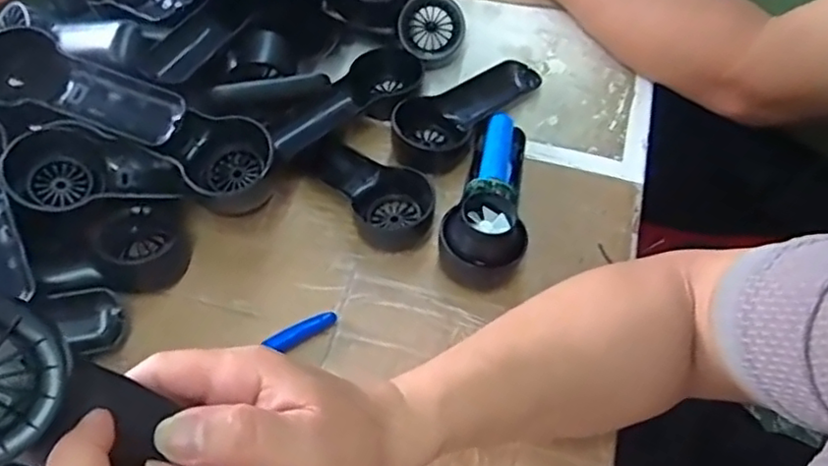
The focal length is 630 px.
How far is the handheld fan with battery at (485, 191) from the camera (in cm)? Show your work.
Opposite edges: (495, 113), (495, 268)
Real size ≈ 11.5 cm
Size in pixels = 268 − 113 = 155 px
Depth = focal length × real size / size in pixels = 630 × 11.5 / 155 = 46.7 cm
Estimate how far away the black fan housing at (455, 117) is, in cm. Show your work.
Opposite edges: (392, 139), (542, 81)
Real size ≈ 13.4 cm
Size in pixels = √((542 − 392)² + (139 − 81)²) = 161 px
Depth = focal length × real size / size in pixels = 630 × 13.4 / 161 = 52.4 cm
